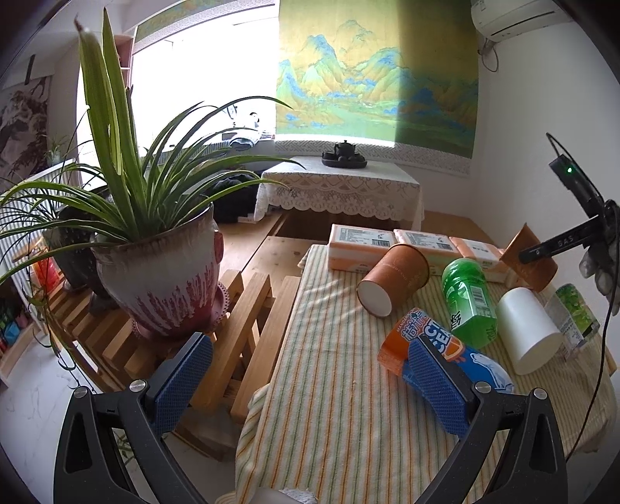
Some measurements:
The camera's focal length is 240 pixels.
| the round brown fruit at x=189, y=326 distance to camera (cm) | no round brown fruit visible |
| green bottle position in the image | x=469, y=299 |
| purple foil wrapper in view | no |
